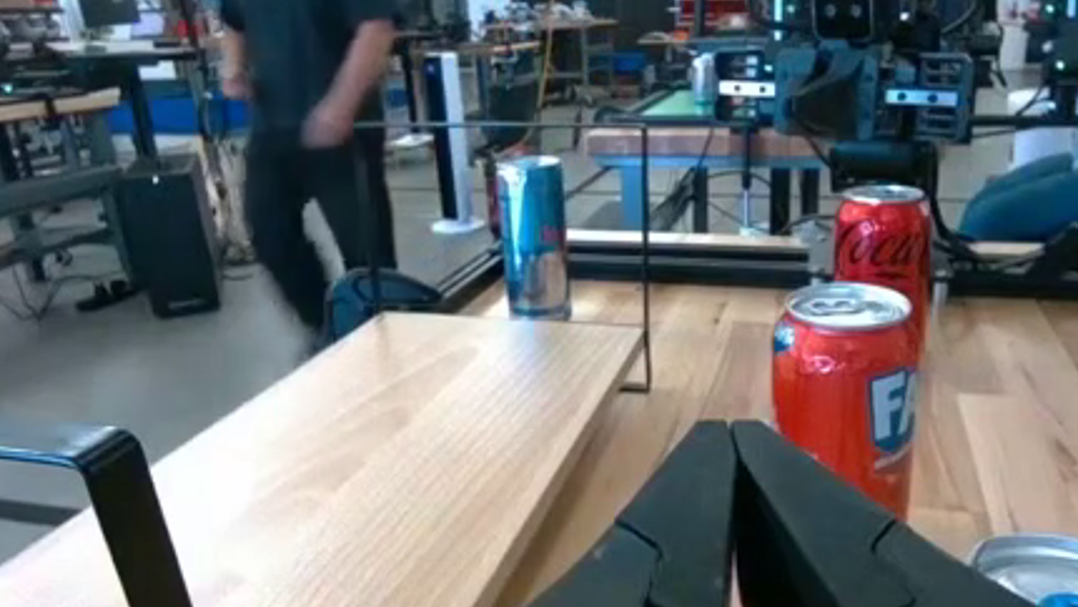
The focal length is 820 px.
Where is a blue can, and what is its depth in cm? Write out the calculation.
Location: (532, 237)
Opposite edges: (500, 240), (565, 236)
Size in the image = √((565 − 500)² + (240 − 236)²) = 65 px
True size ≈ 5.2 cm
Distance = focal length × true size / size in the image = 820 × 5.2 / 65 = 65.6 cm
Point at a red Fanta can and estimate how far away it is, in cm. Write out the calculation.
Location: (848, 392)
Opposite edges: (773, 397), (913, 397)
Size in the image = 913 − 773 = 140 px
True size ≈ 5.9 cm
Distance = focal length × true size / size in the image = 820 × 5.9 / 140 = 34.6 cm
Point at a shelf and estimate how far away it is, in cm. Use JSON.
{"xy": [382, 462], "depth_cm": 39.0}
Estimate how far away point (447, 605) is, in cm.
29.2
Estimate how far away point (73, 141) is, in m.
3.42
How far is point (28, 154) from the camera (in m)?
3.36
